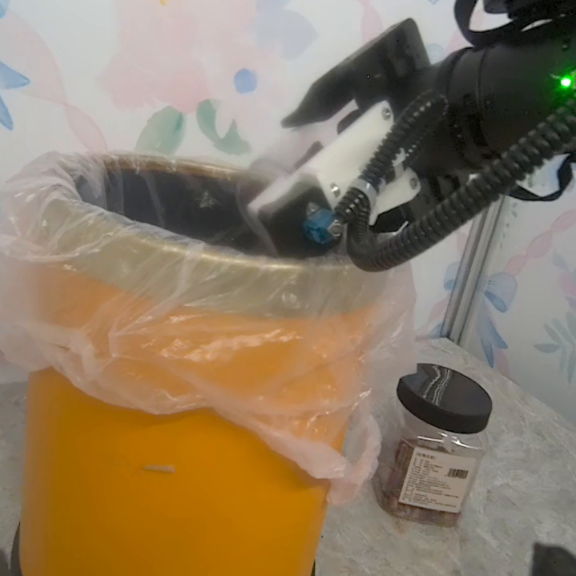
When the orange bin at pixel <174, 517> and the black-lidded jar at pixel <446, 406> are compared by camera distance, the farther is the black-lidded jar.
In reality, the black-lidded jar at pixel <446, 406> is 7.5 cm wide.
